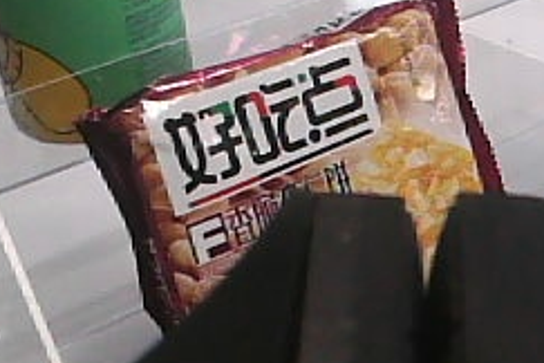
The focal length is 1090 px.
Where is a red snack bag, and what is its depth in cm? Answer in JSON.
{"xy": [357, 108], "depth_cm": 38.1}
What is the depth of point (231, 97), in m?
0.36
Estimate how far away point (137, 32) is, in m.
0.38
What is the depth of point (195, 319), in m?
0.09
